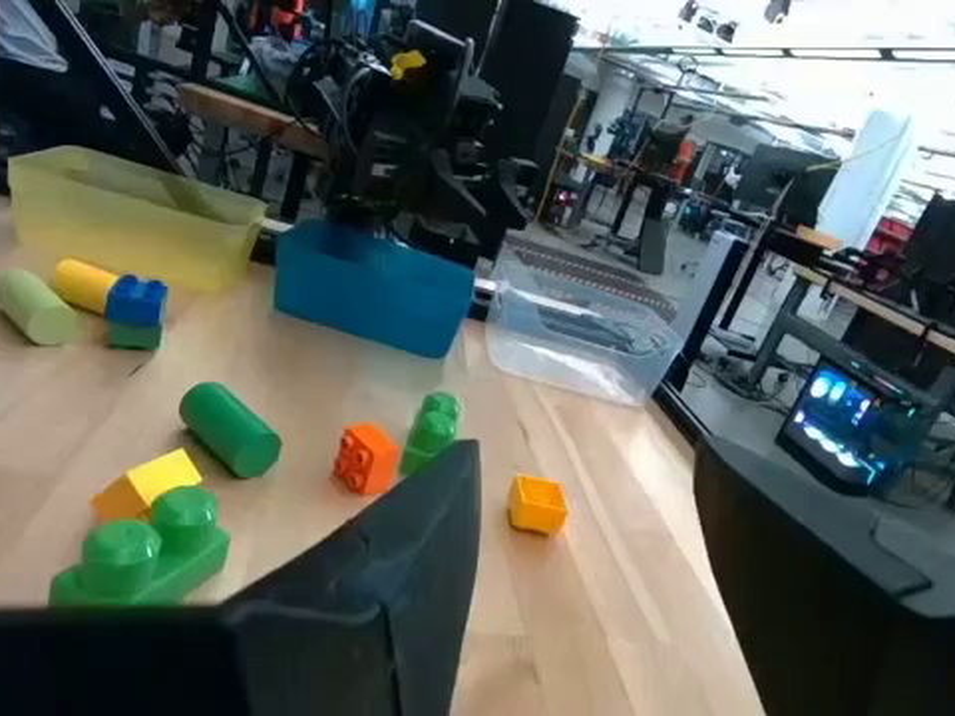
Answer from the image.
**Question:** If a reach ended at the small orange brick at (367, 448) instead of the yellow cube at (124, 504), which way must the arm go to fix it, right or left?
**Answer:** left

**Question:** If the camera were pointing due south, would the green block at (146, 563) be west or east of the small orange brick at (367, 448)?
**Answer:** east

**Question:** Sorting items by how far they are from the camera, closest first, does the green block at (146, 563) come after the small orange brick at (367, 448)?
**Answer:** no

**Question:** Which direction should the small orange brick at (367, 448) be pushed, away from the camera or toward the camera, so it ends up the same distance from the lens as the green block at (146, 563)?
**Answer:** toward the camera

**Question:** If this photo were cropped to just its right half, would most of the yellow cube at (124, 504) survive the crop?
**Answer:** no

